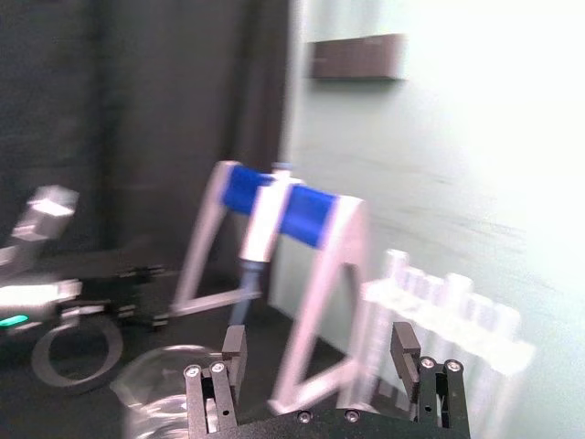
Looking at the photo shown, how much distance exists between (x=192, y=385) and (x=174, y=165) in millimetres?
848

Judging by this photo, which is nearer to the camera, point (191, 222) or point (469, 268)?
point (469, 268)

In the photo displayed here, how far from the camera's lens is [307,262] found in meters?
1.036

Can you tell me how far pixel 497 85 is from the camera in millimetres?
646

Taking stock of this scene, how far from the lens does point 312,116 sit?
3.207 ft

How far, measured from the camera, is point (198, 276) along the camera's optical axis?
31.07 inches

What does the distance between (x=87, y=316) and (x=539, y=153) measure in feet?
2.407

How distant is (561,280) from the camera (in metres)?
0.603

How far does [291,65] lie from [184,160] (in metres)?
0.390

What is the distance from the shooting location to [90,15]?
0.711 m

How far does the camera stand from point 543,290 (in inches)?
24.74

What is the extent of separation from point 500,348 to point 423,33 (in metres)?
0.660

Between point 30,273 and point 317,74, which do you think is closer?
point 30,273

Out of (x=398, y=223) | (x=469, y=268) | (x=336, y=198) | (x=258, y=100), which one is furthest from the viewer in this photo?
(x=258, y=100)

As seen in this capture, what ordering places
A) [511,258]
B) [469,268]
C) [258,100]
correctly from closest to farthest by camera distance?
1. [511,258]
2. [469,268]
3. [258,100]

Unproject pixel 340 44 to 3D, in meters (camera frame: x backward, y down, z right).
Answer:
(-0.870, -0.427, 0.118)

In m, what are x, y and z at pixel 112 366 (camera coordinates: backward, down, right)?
(-0.487, 0.199, -0.244)

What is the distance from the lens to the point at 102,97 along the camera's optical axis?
77.5 centimetres

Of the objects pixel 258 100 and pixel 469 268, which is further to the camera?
pixel 258 100

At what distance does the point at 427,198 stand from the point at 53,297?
2.221 ft

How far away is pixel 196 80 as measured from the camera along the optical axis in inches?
34.55

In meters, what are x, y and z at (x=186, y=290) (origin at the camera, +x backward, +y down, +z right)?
(-0.635, 0.124, -0.185)

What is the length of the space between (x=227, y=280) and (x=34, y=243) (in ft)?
1.495
